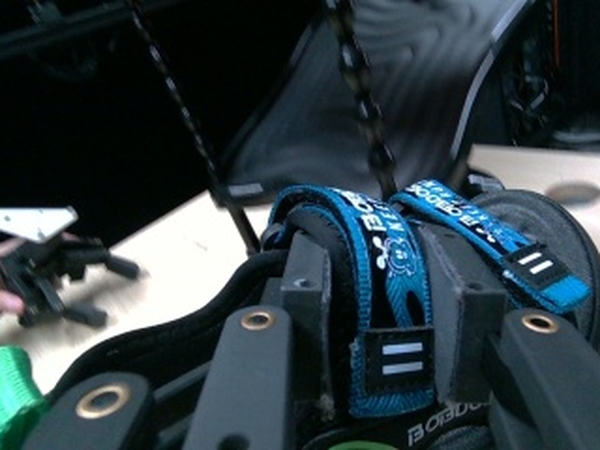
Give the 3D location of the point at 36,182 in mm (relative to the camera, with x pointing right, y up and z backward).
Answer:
(-683, 110, -1119)

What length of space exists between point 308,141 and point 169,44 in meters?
1.008

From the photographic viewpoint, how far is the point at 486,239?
9.6 centimetres

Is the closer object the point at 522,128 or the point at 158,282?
the point at 158,282

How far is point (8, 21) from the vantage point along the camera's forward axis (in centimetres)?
102.6

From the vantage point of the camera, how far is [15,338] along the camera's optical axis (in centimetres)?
54.4

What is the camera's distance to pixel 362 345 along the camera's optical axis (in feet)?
0.267

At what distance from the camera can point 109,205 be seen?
1227 mm

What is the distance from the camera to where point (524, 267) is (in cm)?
8.6

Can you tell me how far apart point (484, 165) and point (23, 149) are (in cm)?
110.8

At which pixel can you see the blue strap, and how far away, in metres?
(398, 272), 0.088 metres

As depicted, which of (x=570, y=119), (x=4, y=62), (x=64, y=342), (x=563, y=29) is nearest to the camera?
(x=64, y=342)

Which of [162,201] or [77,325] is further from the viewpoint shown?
[162,201]

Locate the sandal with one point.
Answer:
(546, 233)

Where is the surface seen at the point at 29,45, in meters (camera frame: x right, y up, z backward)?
(-0.623, 0.415, -0.994)

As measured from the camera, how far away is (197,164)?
1342 millimetres

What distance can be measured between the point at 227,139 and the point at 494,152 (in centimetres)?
101.2

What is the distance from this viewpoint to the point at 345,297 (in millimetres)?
88

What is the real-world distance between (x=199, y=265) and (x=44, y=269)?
16.8 centimetres
